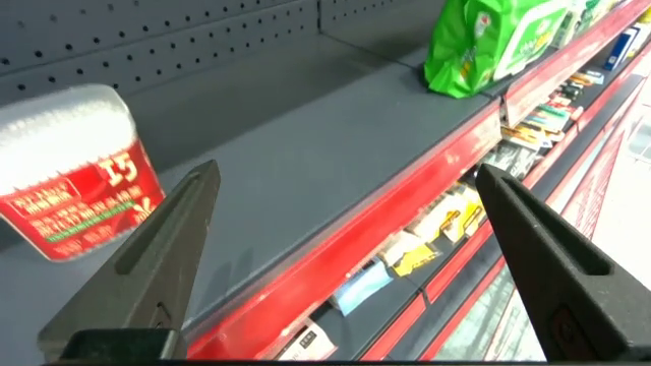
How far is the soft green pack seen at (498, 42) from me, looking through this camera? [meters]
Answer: 0.321m.
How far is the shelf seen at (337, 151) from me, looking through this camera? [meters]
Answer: 0.307m.
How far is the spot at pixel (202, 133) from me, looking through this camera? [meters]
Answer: 0.332m.
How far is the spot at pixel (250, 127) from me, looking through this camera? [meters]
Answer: 0.338m.
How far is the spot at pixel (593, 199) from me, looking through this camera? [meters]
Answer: 0.631m.
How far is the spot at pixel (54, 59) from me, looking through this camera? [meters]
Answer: 0.330m.
